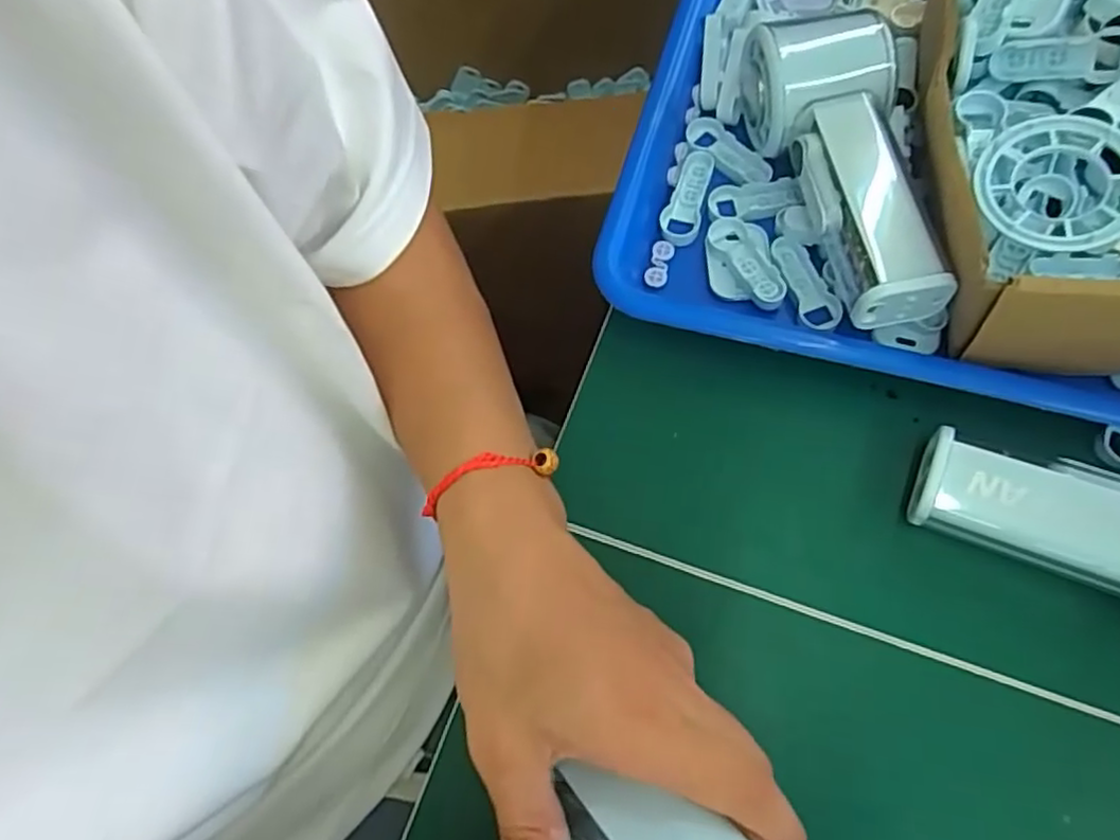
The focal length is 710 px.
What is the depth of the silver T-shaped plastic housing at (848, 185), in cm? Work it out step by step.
Endpoints: (802, 18), (882, 329)
Real size ≈ 14.2 cm
Size in pixels = √((882 - 802)² + (329 - 18)²) = 321 px
Distance from the camera = focal length × real size / size in pixels = 710 × 14.2 / 321 = 31.4 cm
